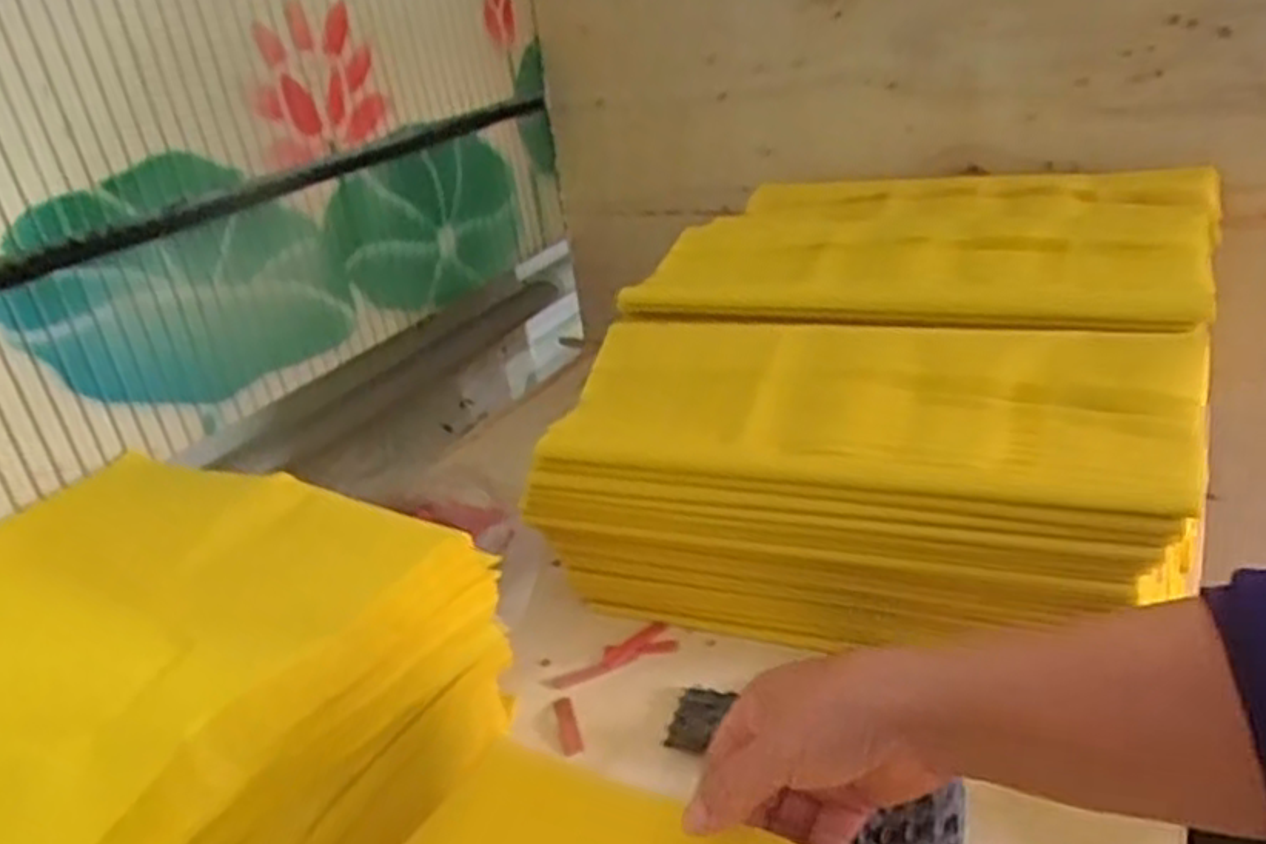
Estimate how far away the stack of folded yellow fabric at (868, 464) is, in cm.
59.6
